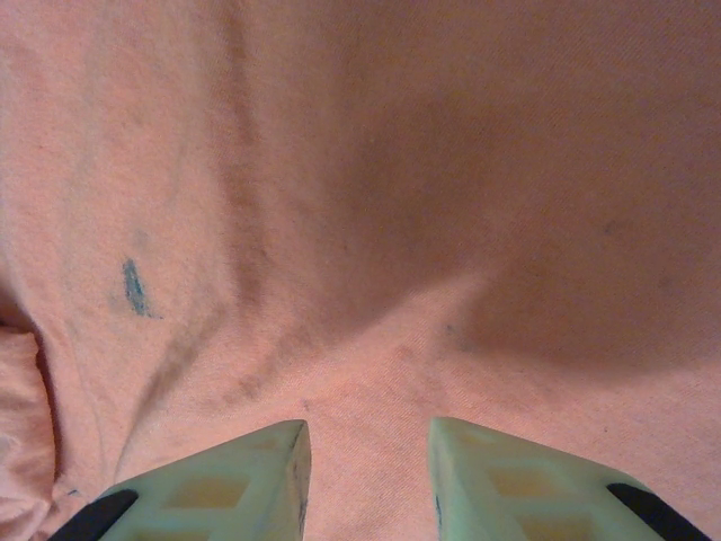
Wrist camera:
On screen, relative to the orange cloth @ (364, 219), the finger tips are lower.
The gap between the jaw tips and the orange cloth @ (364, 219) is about 0.049 meters.
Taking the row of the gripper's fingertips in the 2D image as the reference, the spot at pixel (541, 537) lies below it.
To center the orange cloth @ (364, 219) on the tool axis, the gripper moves 0.001 meters to the left and 0.038 meters up.
